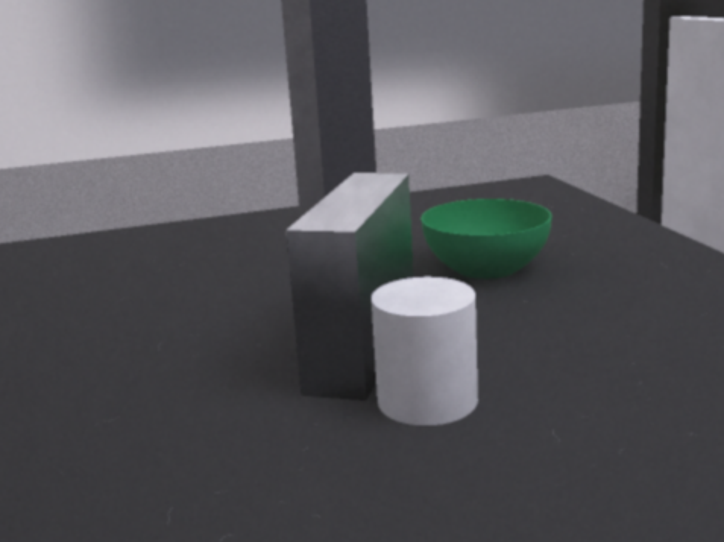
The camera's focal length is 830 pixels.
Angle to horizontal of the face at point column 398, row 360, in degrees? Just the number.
90
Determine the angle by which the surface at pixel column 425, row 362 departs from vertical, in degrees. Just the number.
0
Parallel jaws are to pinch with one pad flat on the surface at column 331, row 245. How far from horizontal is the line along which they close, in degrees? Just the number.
0
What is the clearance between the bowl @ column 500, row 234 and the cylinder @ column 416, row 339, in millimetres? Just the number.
145
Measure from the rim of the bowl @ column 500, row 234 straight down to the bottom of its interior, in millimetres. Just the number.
40
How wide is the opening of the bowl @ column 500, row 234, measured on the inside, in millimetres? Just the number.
104
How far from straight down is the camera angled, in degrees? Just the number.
70
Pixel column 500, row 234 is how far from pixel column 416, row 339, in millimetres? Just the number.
207
